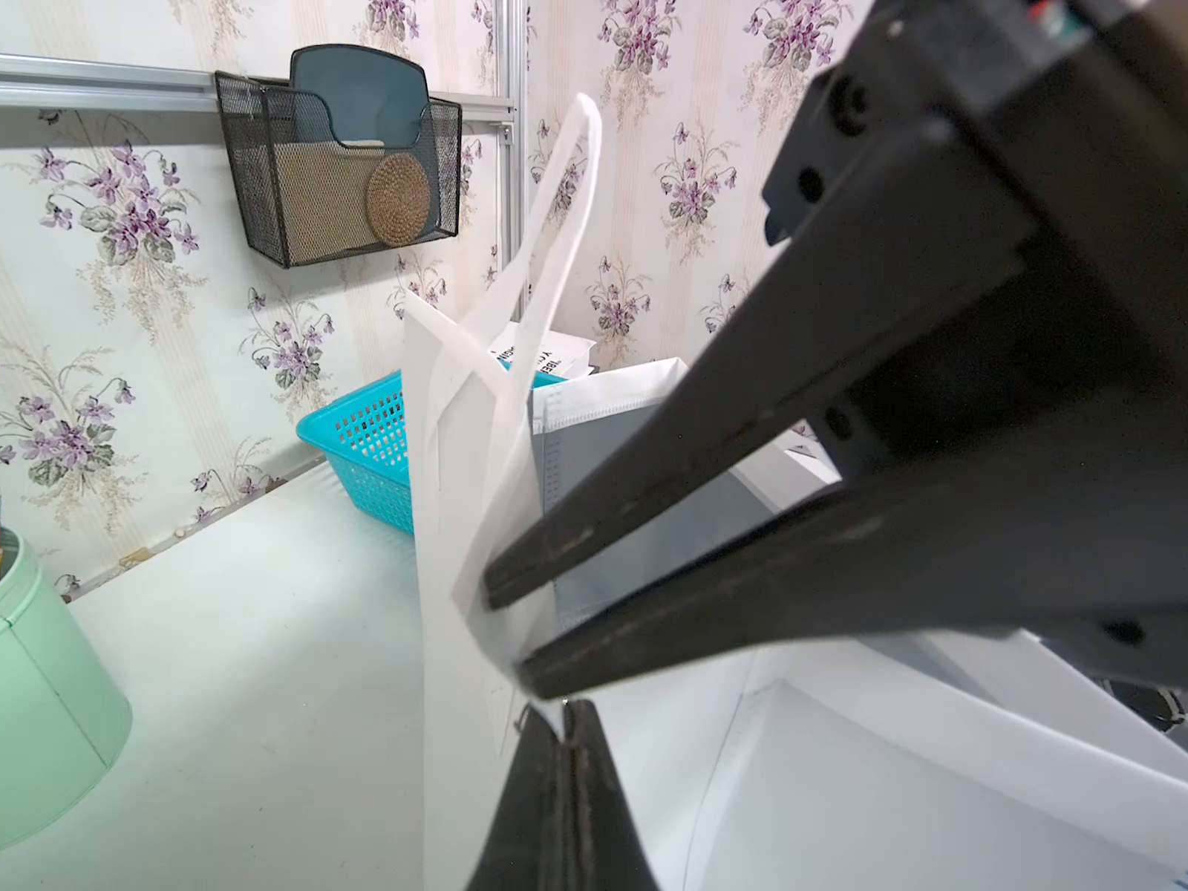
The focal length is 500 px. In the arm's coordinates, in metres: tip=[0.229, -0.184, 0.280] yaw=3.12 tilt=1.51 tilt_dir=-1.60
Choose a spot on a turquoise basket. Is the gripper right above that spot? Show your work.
Turquoise basket: pixel (364, 471)
Going straight down, the gripper lands at: (567, 722)
Gap right in the image ≈ -0.183 m
Gap up in the image ≈ 0.349 m
Image right, in the arm's axes = (cos(yaw), sin(yaw)) = (cos(3.12), sin(3.12)) = (-1.000, 0.022)
Image up, in the arm's axes = (-sin(yaw), cos(yaw)) = (-0.022, -1.000)
Move = gap right × image right + gap up × image up = -0.183 × (-1.000, 0.022) + 0.349 × (-0.022, -1.000) = (0.175, -0.353) m
Goal = tip + move = (0.229, -0.184) + (0.175, -0.353) = (0.404, -0.537) m
Length of the move = √(0.175² + (-0.353)²) = 0.394 m
Lined up (within 0.02 m)? 0.394 ≥ 0.02, so no
